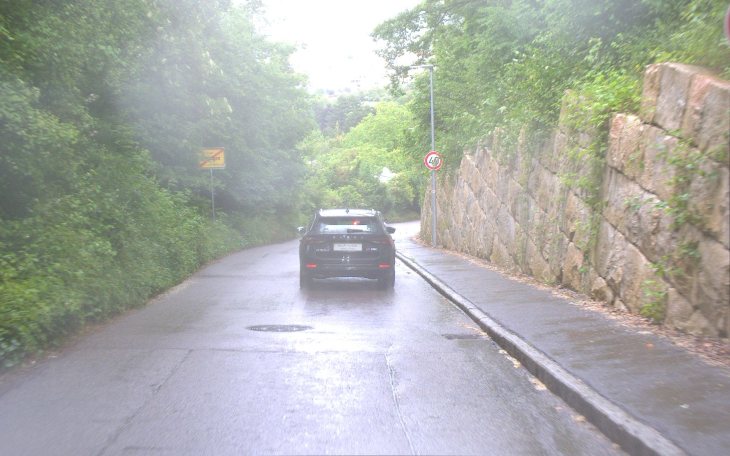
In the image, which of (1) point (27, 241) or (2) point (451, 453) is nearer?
(2) point (451, 453)

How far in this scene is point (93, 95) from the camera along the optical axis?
763 inches

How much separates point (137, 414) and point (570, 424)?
125 inches

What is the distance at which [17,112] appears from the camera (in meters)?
14.2

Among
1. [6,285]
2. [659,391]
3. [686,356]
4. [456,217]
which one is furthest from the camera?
[456,217]

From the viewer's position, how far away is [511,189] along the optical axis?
2833 centimetres

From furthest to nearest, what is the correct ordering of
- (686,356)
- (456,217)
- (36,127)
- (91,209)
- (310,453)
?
(456,217) > (91,209) > (36,127) > (686,356) > (310,453)

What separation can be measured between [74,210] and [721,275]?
7722 mm

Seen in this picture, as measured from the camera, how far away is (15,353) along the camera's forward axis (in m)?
11.9

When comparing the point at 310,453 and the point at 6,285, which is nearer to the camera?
the point at 310,453

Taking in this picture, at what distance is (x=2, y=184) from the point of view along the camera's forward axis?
14140 mm

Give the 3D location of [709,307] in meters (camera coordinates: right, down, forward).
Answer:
(3.29, 0.79, 12.36)

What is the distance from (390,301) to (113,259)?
5.58 meters

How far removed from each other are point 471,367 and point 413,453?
464 cm

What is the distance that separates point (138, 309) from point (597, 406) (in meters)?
10.8

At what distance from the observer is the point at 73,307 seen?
1390cm

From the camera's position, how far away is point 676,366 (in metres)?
9.82

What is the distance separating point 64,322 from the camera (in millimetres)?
14217

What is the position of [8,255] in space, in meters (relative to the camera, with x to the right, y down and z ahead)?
(-3.74, 0.34, 13.75)

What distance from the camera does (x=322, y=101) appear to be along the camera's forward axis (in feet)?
190

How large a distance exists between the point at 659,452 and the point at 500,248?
70.2 feet

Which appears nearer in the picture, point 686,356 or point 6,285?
point 686,356

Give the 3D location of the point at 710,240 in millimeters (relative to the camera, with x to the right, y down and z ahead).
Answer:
(3340, 160, 12498)
